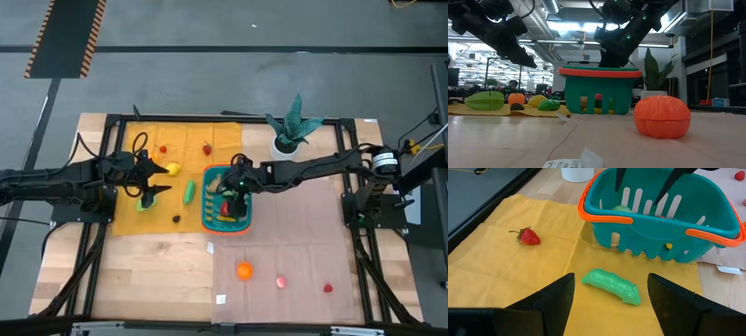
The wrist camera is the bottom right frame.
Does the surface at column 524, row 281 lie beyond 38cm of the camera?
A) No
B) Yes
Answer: A
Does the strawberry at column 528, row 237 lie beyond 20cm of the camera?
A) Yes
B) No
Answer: A
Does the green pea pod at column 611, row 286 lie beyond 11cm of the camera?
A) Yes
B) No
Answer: A
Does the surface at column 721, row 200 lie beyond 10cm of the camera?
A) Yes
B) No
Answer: A
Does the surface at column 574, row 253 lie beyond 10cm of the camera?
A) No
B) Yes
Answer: B
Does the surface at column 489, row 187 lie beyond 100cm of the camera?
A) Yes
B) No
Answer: A
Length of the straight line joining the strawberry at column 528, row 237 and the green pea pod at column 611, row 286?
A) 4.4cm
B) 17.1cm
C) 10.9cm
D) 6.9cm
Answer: B
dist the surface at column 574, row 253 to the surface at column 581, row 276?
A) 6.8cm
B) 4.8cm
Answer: B
